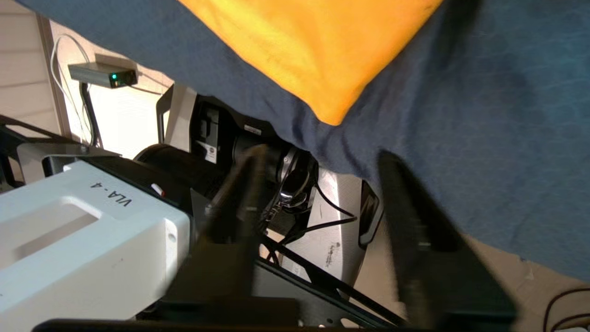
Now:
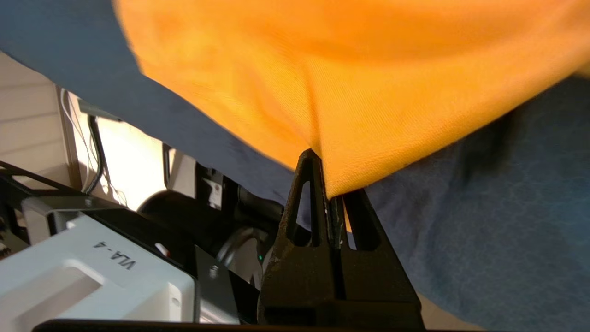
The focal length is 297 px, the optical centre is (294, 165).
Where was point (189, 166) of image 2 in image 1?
[183, 127]
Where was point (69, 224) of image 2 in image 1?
[64, 167]
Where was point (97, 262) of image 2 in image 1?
[94, 199]
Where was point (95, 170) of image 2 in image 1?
[88, 142]
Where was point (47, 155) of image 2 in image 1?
[39, 124]
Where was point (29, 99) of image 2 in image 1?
[17, 66]
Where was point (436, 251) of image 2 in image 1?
[417, 136]
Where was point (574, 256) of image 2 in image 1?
[538, 110]
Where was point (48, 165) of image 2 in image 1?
hidden
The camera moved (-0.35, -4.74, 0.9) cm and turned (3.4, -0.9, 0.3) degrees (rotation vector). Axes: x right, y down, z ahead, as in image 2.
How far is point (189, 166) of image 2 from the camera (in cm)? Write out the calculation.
In image 1: (183, 127)
Lens distortion: small
With the camera's turn undone = (183, 127) rotated by (-3.4, 0.9, -0.3) degrees = (189, 146)
Shift in y = 146 - 166 = -20 px
Pixels from centre = 146 - 165 = -19 px
Depth = (focal length * move down - pixels from centre * move ahead) / shift = (297 * (-4.74) - (-19) * 0.9) / (-20) = (-1407.78 - (-17.1)) / (-20) = -1390.68 / (-20) = 69.5 cm
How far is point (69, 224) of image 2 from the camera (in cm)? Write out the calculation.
In image 1: (64, 167)
Lens distortion: small
With the camera's turn undone = (64, 167) rotated by (-3.4, 0.9, -0.3) degrees = (71, 186)
Shift in y = 186 - 224 = -38 px
Pixels from centre = 186 - 165 = 21 px
Depth = (focal length * move down - pixels from centre * move ahead) / shift = (297 * (-4.74) - 21 * 0.9) / (-38) = (-1407.78 - 18.9) / (-38) = -1426.68 / (-38) = 37.5 cm
